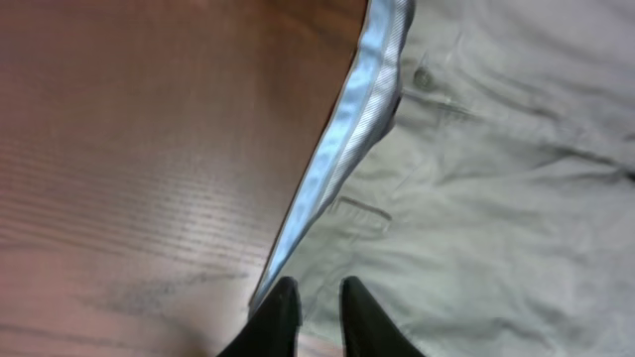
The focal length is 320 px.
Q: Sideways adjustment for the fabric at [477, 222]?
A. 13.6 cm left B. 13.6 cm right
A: B
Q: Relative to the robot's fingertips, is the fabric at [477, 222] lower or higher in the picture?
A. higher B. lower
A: A
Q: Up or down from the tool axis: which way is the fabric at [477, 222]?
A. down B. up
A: A
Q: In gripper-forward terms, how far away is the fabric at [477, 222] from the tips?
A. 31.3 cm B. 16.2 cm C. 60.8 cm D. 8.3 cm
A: B
